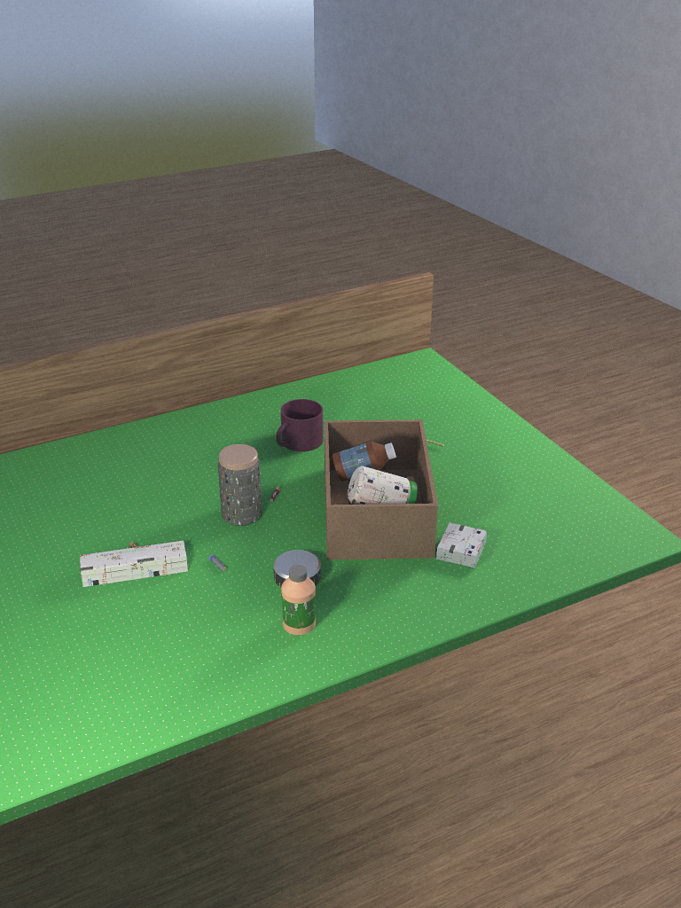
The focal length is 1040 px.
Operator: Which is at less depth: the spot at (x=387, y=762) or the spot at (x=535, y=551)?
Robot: spot at (x=535, y=551)
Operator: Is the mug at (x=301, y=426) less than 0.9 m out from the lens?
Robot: no
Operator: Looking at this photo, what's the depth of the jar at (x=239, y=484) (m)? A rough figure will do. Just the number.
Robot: 2.0
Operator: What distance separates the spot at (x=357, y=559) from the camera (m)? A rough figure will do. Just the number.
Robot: 1.9
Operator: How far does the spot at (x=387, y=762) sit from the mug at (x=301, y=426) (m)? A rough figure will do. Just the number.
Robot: 0.9
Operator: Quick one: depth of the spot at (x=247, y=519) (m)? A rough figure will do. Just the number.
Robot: 2.0
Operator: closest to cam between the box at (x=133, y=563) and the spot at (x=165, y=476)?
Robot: box at (x=133, y=563)
